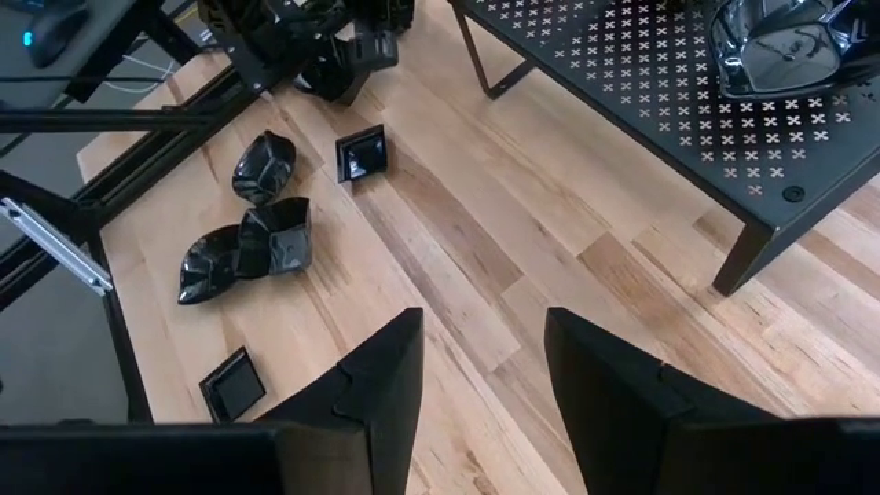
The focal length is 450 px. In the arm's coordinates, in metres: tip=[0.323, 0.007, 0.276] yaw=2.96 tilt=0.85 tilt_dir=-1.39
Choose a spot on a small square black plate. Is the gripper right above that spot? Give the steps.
Small square black plate: at (234, 389)
Where the gripper would land: (595, 407)
Offset right in the picture ≈ -0.348 m
Offset up in the picture ≈ 0.023 m
Picture right, in the arm's axes = (cos(yaw), sin(yaw)) = (cos(2.96), sin(2.96)) = (-0.984, 0.181)
Picture up, in the arm's axes = (-sin(yaw), cos(yaw)) = (-0.181, -0.984)
Move = offset right × picture right + offset up × picture up = -0.348 × (-0.984, 0.181) + 0.023 × (-0.181, -0.984) = (0.338, -0.086) m
Goal = tip + move = (0.323, 0.007) + (0.338, -0.086) = (0.661, -0.079) m
Length of the move = √(0.338² + (-0.086)²) = 0.349 m
Lined up (within 0.02 m)? 0.349 ≥ 0.02, so no
